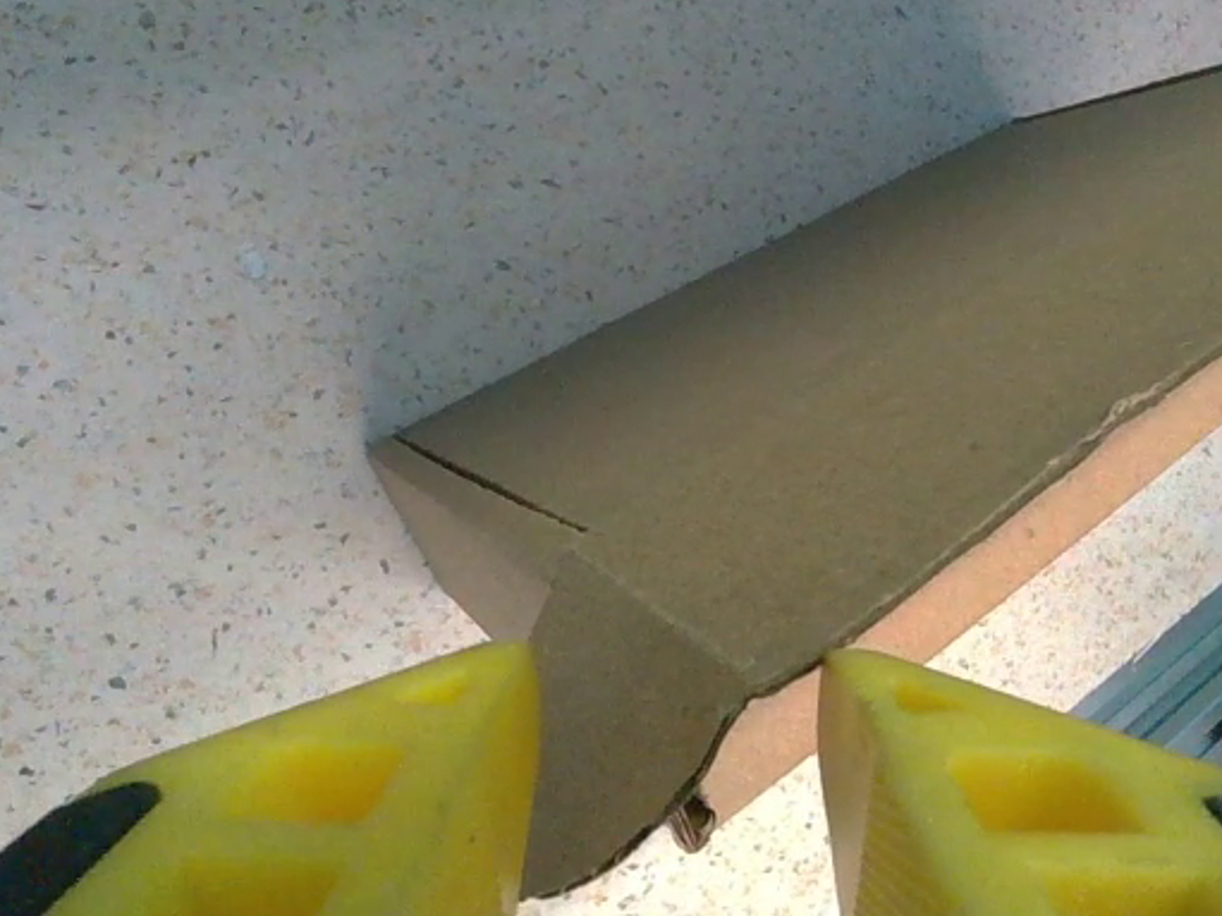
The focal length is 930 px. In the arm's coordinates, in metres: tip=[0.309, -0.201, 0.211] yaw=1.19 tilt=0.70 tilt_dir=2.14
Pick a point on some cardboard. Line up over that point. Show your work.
Cardboard: at (704, 493)
Where the gripper would land: (645, 678)
Error right in the picture ≈ 0.023 m
Error up in the picture ≈ 0.017 m
Picture right, in the arm's axes = (cos(yaw), sin(yaw)) = (cos(1.19), sin(1.19)) = (0.372, 0.928)
Picture up, in the arm's axes = (-sin(yaw), cos(yaw)) = (-0.928, 0.372)
Move = error right · picture right + error up · picture up = 0.023 · (0.372, 0.928) + 0.017 · (-0.928, 0.372) = (-0.007, 0.028) m
New position = tip + move = (0.309, -0.201) + (-0.007, 0.028) = (0.302, -0.173) m
Distance to move = √((-0.007)² + 0.028²) = 0.029 m
Lined up before moving (within 0.02 m)? 0.029 ≥ 0.02, so no
